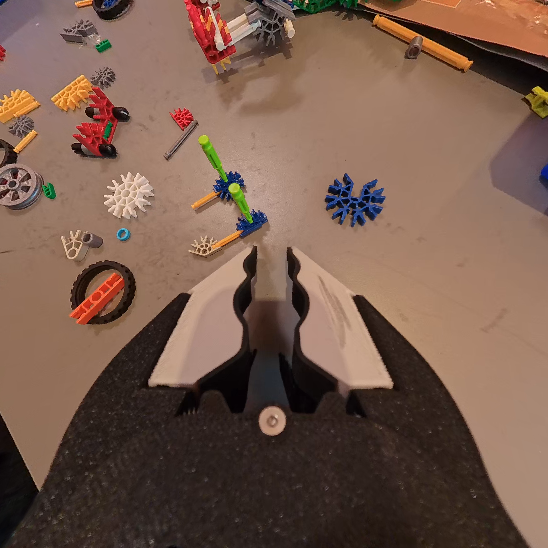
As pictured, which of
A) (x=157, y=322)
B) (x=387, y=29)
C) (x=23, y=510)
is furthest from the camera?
(x=23, y=510)

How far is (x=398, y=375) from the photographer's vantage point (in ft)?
0.21

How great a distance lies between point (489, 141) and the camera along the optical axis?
0.510 ft

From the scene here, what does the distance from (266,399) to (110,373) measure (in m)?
0.10

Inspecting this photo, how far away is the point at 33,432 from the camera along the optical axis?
0.15 meters

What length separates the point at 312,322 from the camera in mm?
82

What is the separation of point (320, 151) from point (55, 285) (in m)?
0.22

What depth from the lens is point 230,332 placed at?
0.08 meters

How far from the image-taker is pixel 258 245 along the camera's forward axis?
161 mm

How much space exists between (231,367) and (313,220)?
0.389ft

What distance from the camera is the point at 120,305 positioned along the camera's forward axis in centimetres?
15.6

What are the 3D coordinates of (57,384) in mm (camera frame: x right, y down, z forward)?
(-146, 75, 155)

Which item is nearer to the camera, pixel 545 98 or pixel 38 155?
pixel 545 98

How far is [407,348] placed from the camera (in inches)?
2.88

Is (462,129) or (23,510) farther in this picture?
(23,510)

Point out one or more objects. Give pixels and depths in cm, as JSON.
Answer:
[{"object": "bench", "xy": [415, 267], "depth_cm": 14.2}]

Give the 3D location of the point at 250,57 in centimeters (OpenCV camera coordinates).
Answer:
(-2.0, -19.1, 20.2)

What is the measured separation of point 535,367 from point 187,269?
211 mm
